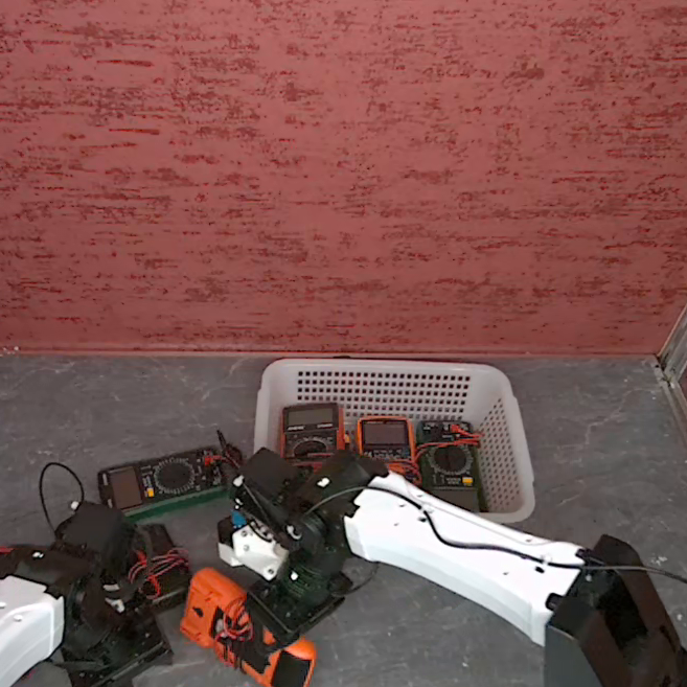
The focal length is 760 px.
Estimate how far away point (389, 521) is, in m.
0.59
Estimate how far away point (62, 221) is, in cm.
107.4
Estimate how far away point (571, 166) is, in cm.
100.7
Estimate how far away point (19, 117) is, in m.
0.95
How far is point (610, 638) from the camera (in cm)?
50.1
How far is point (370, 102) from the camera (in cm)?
93.6
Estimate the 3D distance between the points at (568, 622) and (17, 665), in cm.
39.1
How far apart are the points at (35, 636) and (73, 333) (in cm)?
75.1
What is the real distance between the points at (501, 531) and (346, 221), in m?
0.63
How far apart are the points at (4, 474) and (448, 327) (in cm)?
71.9
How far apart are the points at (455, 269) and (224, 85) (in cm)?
44.0
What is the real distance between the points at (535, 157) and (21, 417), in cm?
82.3
